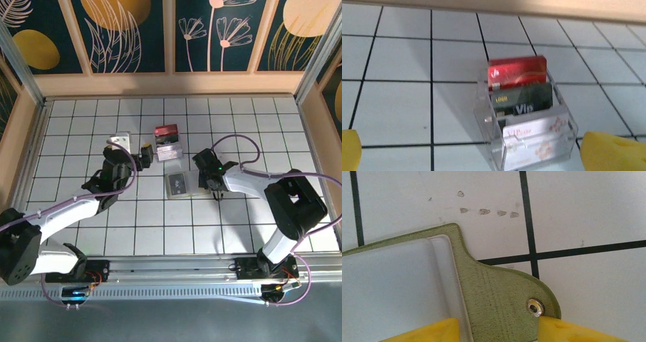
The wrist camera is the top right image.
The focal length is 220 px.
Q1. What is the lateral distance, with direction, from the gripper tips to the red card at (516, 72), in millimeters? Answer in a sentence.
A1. The arm's lateral step to align the jaws with the red card at (516, 72) is 61 millimeters right.

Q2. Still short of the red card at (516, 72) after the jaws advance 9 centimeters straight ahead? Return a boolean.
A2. True

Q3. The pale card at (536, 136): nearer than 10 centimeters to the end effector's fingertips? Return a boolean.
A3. False

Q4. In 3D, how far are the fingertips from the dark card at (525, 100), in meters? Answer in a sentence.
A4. Right now, the dark card at (525, 100) is 0.202 meters from the gripper tips.

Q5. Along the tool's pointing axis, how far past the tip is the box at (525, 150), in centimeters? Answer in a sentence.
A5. Along the gripper's pointing direction, the box at (525, 150) lies ahead of the fingertips by 11.2 centimeters.

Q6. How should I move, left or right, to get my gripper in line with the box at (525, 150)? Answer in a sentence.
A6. Aligning the TCP with the box at (525, 150) requires a shift to the right.

